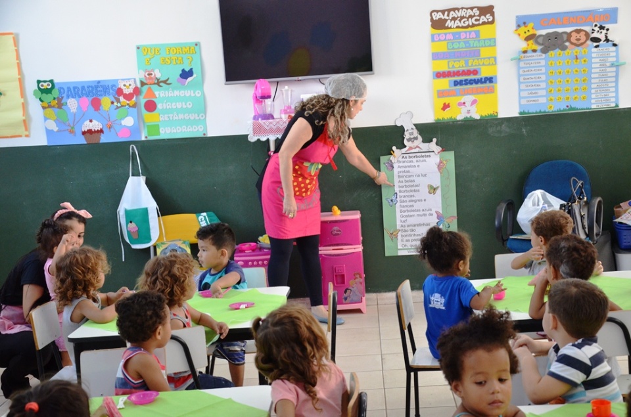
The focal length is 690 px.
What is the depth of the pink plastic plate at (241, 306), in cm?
295.7
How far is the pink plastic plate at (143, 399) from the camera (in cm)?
198.2
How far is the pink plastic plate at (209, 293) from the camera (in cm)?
328.5
